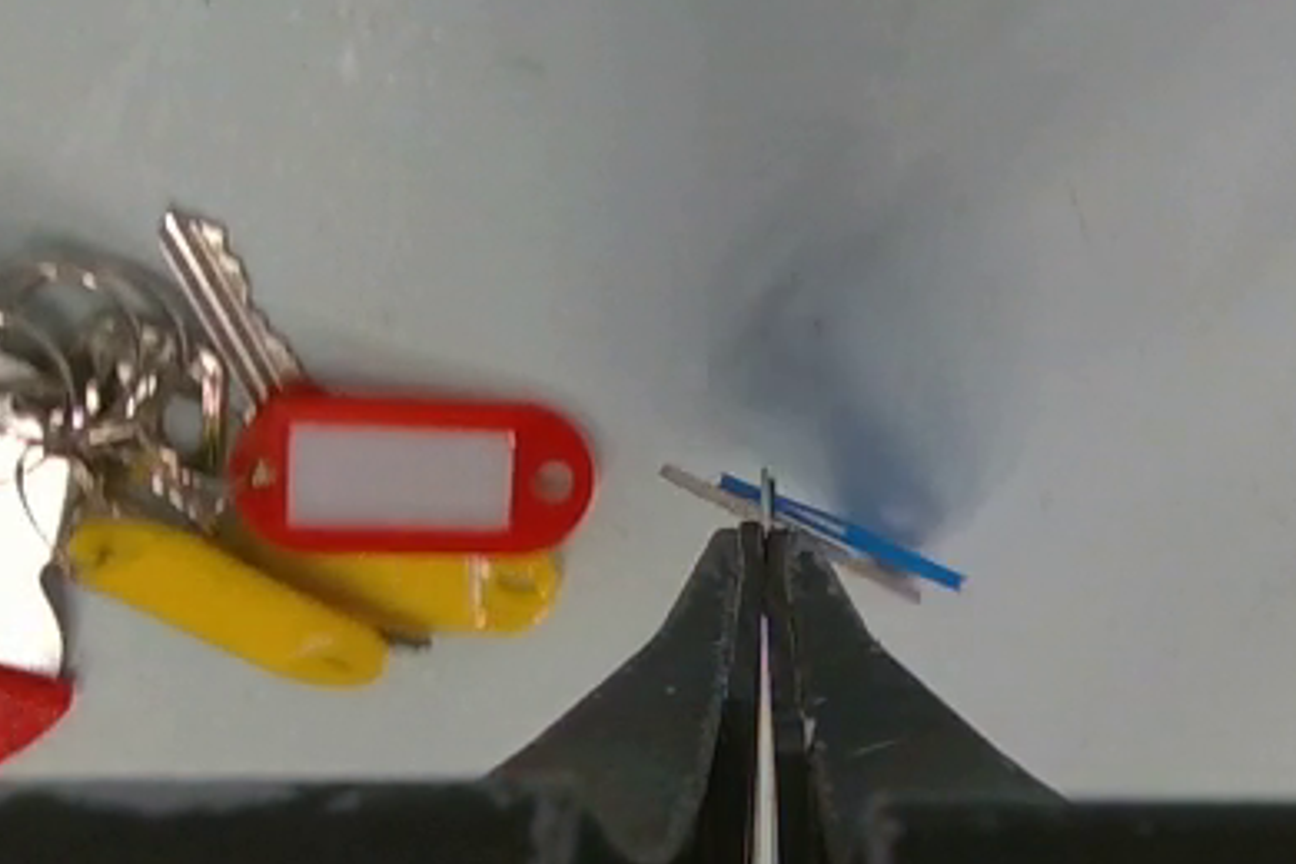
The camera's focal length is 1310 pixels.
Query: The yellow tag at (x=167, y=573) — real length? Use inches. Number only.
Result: 1.9
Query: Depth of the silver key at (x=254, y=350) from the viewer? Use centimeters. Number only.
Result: 17.5
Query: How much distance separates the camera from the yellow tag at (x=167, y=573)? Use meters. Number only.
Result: 0.179
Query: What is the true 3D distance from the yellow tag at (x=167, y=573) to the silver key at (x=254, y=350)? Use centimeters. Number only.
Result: 3.4
